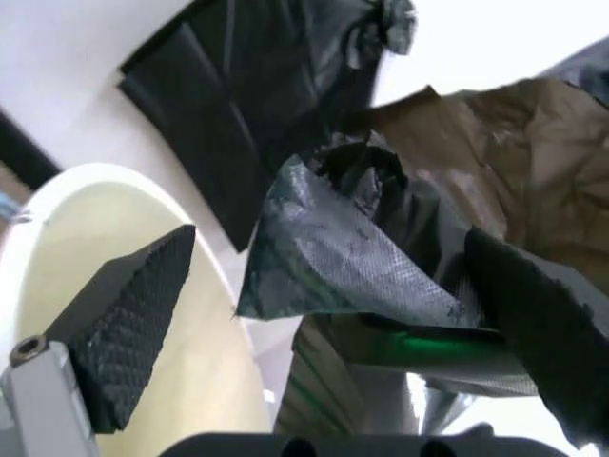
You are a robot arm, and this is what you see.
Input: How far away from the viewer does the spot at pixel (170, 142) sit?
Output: Around 478 millimetres.
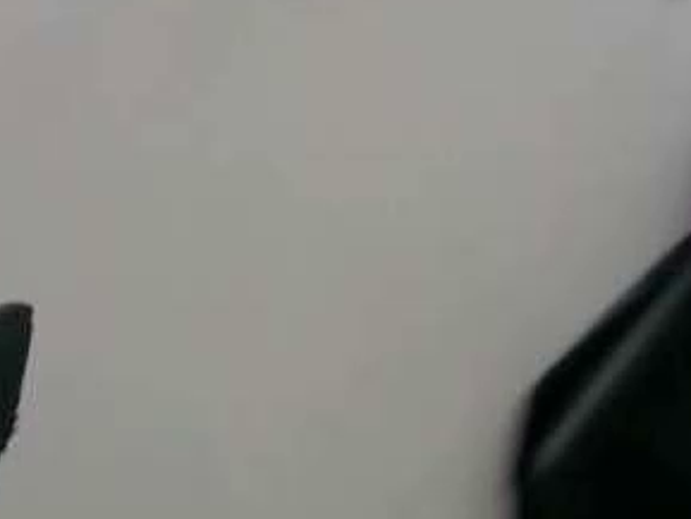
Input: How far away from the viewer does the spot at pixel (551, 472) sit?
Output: Around 464 millimetres.
